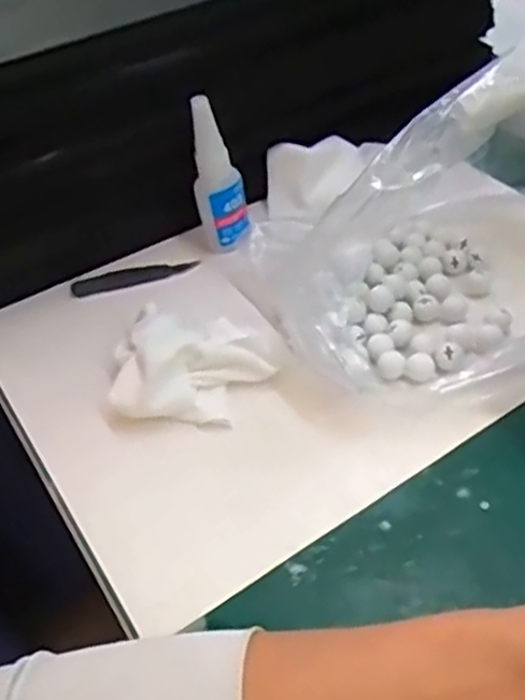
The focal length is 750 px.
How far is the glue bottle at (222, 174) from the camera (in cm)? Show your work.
Opposite edges: (203, 94), (229, 250)
Real span ≈ 10.5 cm
Span in the image = √((229 − 203)² + (250 − 94)²) = 158 px
Depth = focal length × real span / span in the image = 750 × 10.5 / 158 = 49.8 cm
